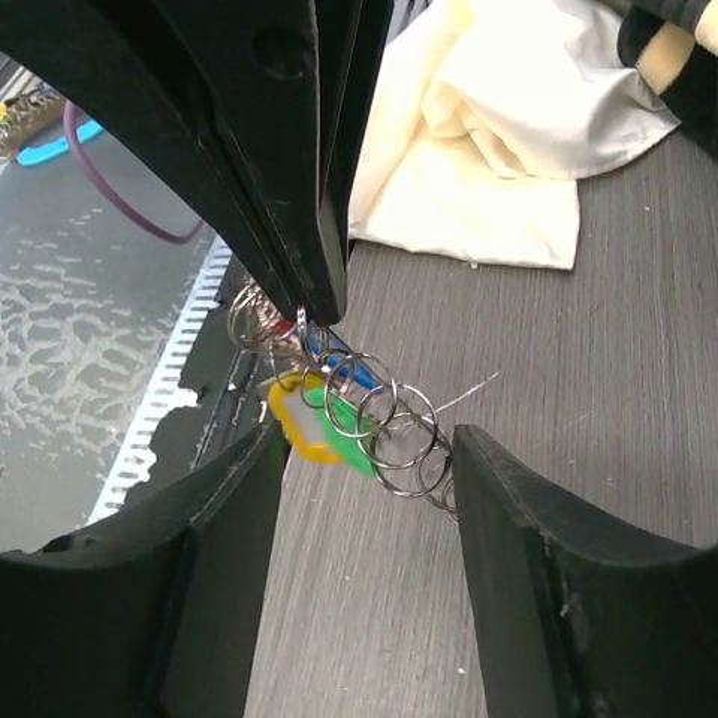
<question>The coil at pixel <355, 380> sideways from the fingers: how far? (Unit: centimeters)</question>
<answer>0.3 cm left</answer>
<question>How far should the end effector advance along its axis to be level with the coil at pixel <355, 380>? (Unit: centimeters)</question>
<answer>1.9 cm</answer>
